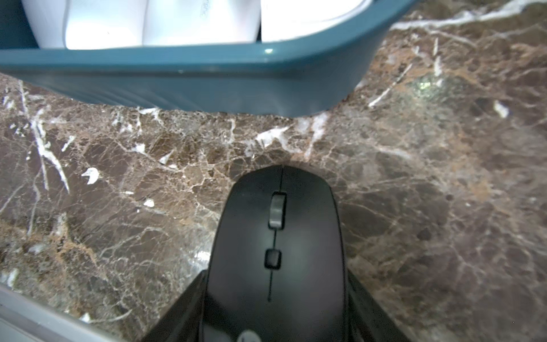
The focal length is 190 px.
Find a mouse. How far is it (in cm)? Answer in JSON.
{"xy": [276, 296], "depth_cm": 6.6}
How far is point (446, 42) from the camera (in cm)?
10.4
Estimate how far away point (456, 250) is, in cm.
9.0
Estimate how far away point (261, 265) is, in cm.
7.1
